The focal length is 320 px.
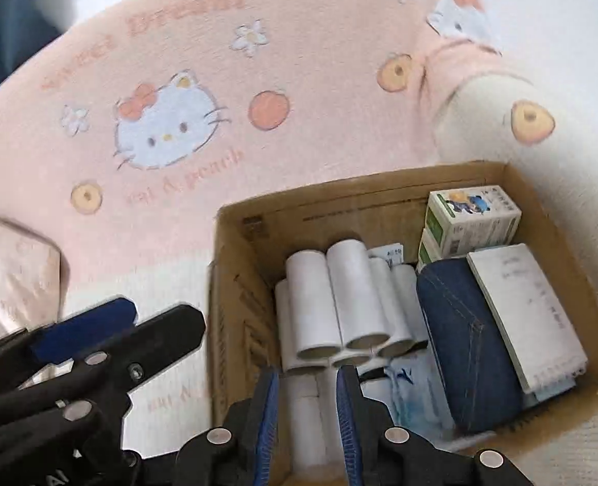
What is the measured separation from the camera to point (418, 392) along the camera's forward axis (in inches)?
10.91

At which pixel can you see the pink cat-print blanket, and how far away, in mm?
[149,99], 425 mm

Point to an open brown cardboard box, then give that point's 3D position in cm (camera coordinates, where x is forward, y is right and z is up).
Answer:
(355,191), at (28.7, 5.1, 4.8)

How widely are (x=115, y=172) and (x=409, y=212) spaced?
46.5cm

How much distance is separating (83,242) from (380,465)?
625 mm

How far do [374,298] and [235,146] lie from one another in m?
0.348

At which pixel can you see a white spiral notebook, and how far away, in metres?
(530,315), 0.214 metres

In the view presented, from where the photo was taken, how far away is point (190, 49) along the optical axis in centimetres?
39.6

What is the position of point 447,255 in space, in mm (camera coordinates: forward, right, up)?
(291, 147, -9)

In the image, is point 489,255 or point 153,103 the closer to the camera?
point 489,255

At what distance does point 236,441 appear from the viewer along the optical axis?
0.071 m

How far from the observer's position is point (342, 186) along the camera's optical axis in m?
0.283

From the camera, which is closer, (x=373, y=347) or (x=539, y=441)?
(x=539, y=441)

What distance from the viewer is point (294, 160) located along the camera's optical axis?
0.525 metres

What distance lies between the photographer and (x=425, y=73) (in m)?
0.384

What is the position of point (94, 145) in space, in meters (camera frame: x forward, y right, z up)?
(0.440, -0.342, 0.178)

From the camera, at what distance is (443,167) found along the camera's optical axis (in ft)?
0.933

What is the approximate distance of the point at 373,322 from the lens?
0.888ft

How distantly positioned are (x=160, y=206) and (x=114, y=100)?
20.9 cm

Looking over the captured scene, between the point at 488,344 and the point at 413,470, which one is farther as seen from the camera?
the point at 488,344
